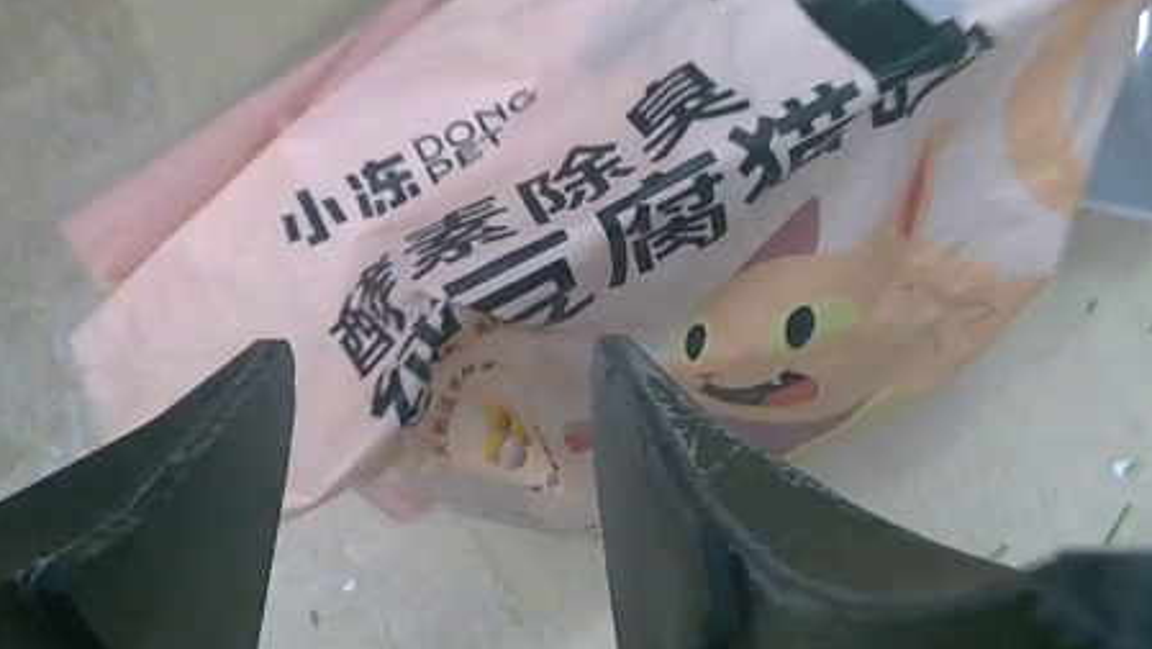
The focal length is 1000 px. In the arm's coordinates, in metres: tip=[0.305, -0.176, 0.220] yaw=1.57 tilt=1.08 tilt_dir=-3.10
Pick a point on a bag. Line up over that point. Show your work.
Bag: at (804, 185)
Going straight down, the gripper lands at: (483, 385)
Gap right in the image ≈ 0.070 m
Gap up in the image ≈ 0.040 m
Image right, in the arm's axes = (cos(yaw), sin(yaw)) = (cos(1.57), sin(1.57)) = (0.001, 1.000)
Image up, in the arm's axes = (-sin(yaw), cos(yaw)) = (-1.000, 0.001)
Move = gap right × image right + gap up × image up = 0.070 × (0.001, 1.000) + 0.040 × (-1.000, 0.001) = (-0.040, 0.070) m
New position = tip + move = (0.305, -0.176) + (-0.040, 0.070) = (0.265, -0.106) m
Distance to move = √((-0.040)² + 0.070²) = 0.081 m
Lined up already (within 0.02 m)? 0.081 ≥ 0.02, so no
